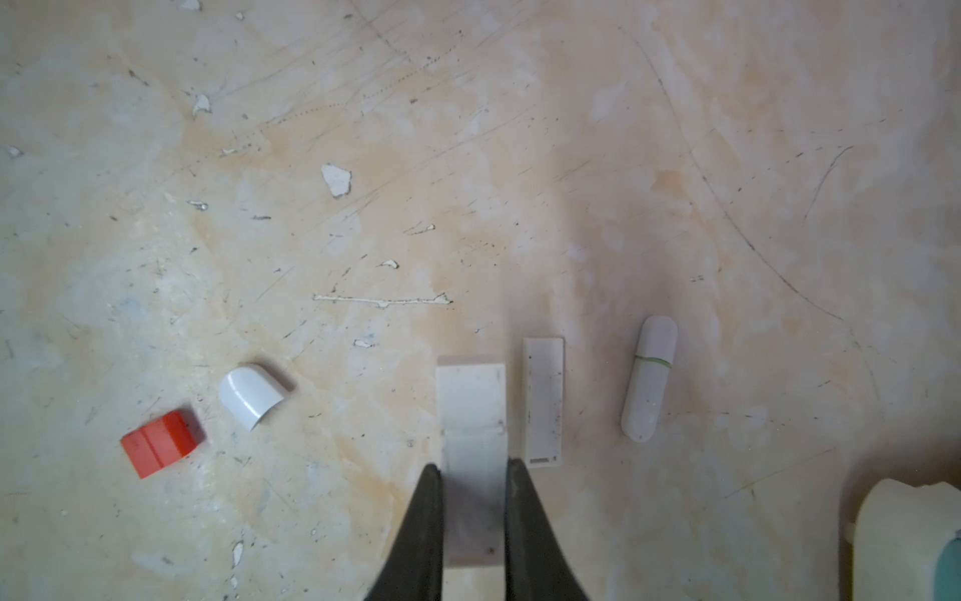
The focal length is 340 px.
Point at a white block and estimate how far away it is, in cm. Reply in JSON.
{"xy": [542, 349], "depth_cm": 15.7}
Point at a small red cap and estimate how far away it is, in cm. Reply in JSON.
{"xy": [161, 443], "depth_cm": 12.4}
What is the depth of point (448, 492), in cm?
9.0
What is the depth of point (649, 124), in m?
0.177
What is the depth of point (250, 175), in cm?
13.6
